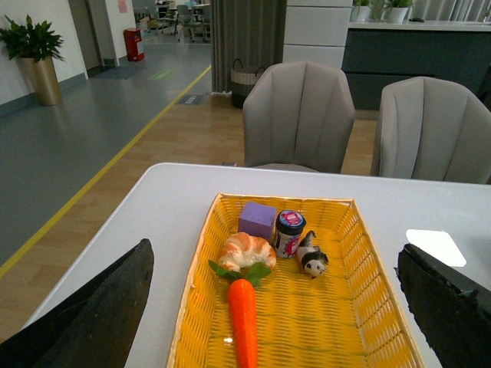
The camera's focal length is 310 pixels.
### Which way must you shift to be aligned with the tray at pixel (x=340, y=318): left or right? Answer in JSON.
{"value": "right"}

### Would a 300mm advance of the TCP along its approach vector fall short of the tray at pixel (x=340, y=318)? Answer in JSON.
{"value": false}

